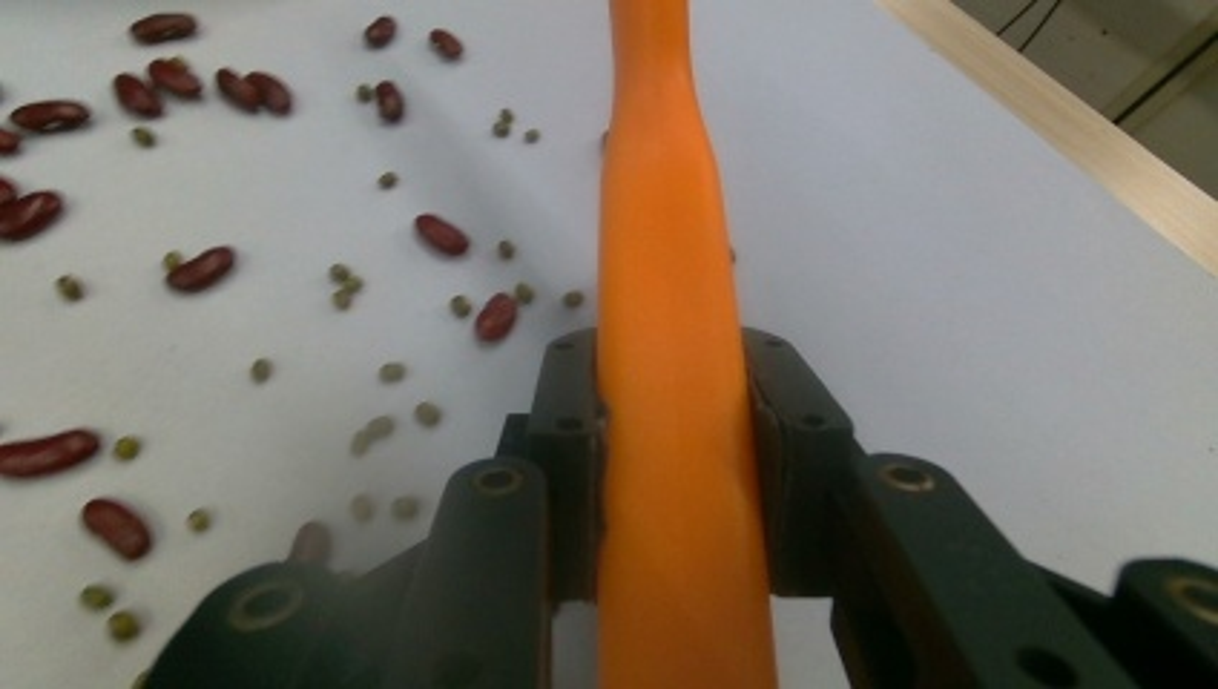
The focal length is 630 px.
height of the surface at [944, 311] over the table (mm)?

0

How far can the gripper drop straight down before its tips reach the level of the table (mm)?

44

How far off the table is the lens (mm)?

140

